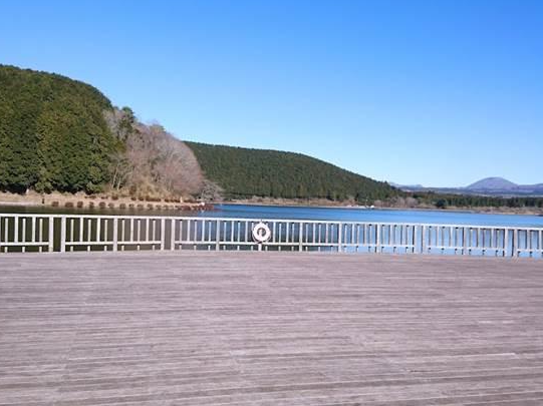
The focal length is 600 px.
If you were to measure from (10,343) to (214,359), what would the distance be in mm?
1417

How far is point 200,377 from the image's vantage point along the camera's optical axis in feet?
11.4

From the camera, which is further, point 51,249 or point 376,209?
point 376,209

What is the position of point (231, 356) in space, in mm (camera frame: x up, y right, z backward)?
(-1019, -267, -3939)

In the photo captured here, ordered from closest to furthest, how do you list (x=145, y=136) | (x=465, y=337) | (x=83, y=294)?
(x=465, y=337)
(x=83, y=294)
(x=145, y=136)

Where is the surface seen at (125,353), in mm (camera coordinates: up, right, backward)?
(-992, -959, -3908)

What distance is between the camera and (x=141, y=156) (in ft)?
171

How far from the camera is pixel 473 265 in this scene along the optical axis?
9.99 m

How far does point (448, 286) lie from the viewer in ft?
24.1

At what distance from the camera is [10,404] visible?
2.93 meters

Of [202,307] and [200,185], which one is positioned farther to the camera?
[200,185]

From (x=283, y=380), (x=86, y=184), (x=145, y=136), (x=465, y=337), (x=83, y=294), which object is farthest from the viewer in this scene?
(x=145, y=136)

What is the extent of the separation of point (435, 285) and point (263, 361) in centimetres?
407

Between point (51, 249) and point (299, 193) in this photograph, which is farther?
point (299, 193)

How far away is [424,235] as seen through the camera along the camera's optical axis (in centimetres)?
1263

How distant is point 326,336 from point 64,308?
2311mm

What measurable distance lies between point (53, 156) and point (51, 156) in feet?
0.58

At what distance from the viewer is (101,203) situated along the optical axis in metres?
45.7

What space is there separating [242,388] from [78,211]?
3868 cm

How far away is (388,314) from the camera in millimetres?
5498

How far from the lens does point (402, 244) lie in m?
13.6

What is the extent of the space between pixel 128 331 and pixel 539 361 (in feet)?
9.75

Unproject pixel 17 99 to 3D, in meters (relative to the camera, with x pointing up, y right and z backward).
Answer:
(9.38, -23.09, -54.29)
